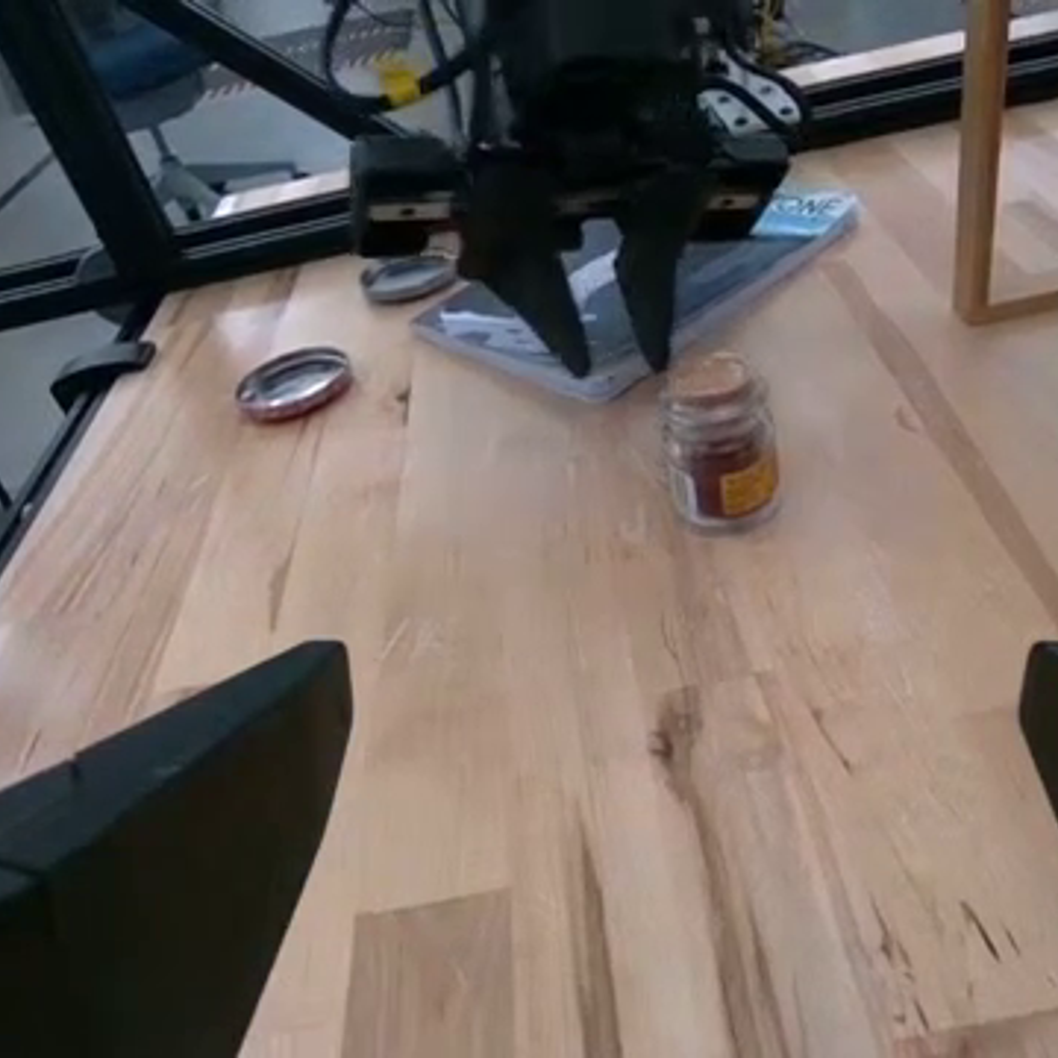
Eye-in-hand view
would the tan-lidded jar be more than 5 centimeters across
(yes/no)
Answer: no
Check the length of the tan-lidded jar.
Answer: The longest visible dimension of the tan-lidded jar is 6.3 centimeters.
